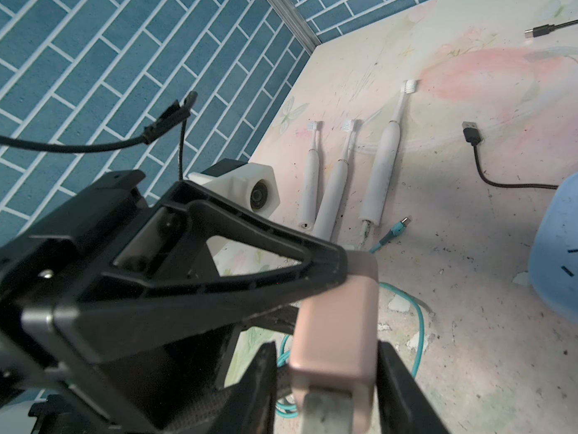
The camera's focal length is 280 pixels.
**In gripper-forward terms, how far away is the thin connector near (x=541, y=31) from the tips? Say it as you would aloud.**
Two hundred eighty-three millimetres.

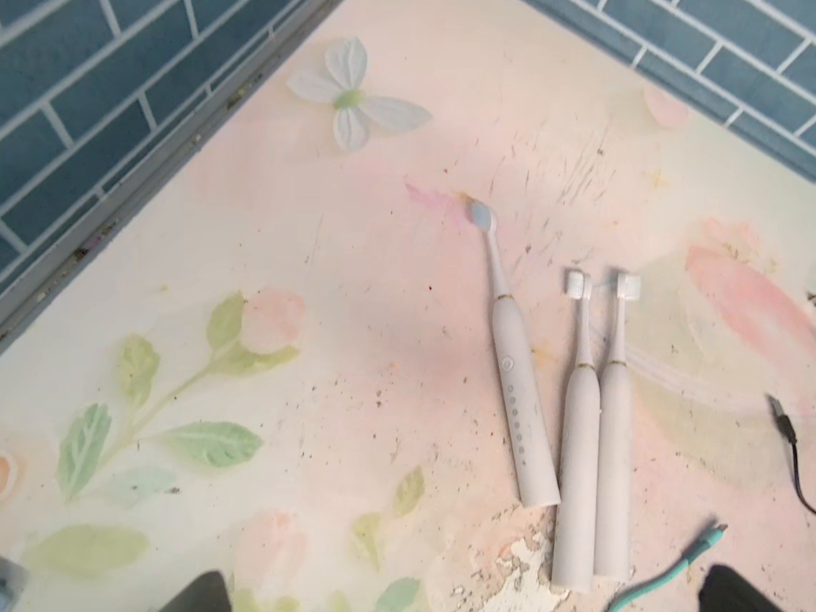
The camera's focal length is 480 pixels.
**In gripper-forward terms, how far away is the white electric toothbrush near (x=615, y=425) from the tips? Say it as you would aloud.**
Two hundred millimetres.

